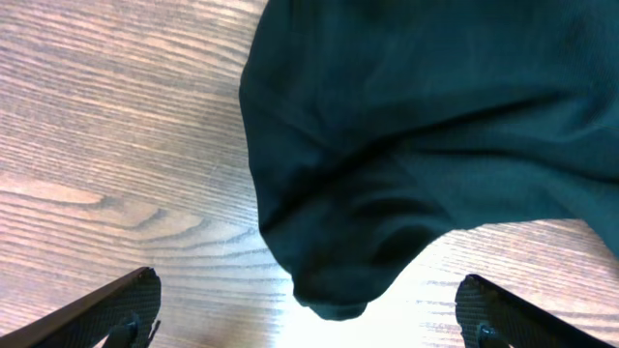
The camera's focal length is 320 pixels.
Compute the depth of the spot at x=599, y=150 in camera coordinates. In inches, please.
6.3

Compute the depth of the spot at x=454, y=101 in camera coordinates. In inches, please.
6.3

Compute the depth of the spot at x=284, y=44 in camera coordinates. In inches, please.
6.2

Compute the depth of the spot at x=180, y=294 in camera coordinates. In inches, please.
9.4

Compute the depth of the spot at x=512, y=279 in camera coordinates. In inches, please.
8.0

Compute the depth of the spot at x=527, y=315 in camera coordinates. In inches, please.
2.6

